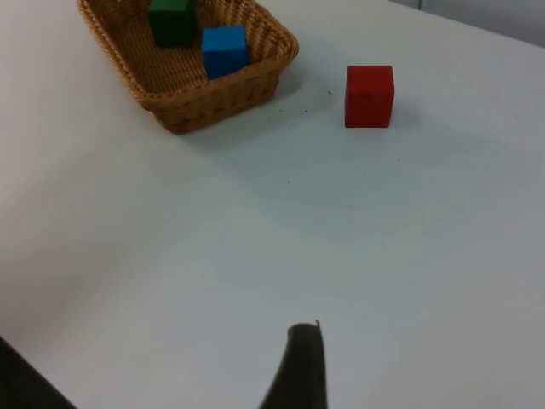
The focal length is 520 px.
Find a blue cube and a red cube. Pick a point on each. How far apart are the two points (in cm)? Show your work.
Blue cube: pixel (226, 57), depth: about 59.7 cm
Red cube: pixel (370, 83), depth: about 56.0 cm
Difference across the image: about 16.2 cm
Depth difference = 59.7 - 56.0 = 3.7 cm
Straight-line distance = sqrt(difference across the image^2 + depth difference^2) = sqrt(16.2^2 + 3.7^2) = 16.6 cm
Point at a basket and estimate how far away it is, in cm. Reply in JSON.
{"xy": [165, 78], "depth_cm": 65.2}
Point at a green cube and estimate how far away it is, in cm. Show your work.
Position in the image: (173, 17)
Edge pixels: (149, 23), (197, 23)
Size in pixels = 197 - 149 = 48 px
True size: about 6.3 cm
Depth = focal length * true size / size in pixels = 520 * 6.3 / 48 = 68.2 cm
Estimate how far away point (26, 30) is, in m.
0.760
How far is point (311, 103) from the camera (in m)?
0.623
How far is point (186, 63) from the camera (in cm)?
67.1
